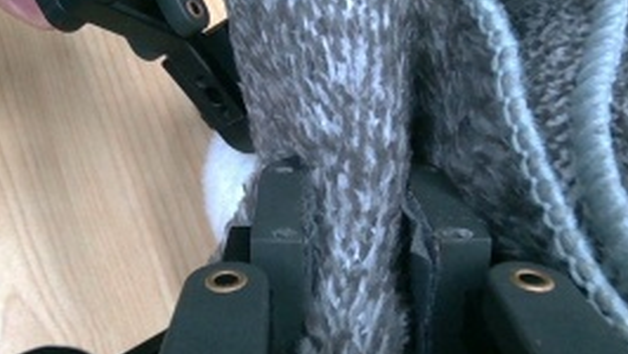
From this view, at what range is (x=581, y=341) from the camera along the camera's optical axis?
2.35 inches

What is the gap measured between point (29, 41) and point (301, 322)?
0.22 metres

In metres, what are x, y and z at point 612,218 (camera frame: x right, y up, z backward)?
(0.046, -0.006, -0.079)

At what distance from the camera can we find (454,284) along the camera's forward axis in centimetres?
7.7

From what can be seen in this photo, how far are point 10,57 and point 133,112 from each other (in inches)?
2.50

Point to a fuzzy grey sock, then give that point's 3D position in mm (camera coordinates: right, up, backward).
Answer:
[338, 53], at (4, 22, -90)

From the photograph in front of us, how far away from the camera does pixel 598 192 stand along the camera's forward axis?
8.1cm

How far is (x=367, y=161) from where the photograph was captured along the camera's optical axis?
0.09m

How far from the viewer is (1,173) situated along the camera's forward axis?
0.678 feet

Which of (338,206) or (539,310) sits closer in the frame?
(539,310)

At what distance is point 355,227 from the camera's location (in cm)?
8.4

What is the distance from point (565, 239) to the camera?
0.08m

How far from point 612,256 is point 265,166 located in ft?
0.20

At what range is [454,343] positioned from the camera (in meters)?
0.08

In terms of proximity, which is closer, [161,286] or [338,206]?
[338,206]

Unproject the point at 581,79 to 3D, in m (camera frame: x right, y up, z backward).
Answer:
(0.045, 0.016, -0.086)

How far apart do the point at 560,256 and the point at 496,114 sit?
24 mm
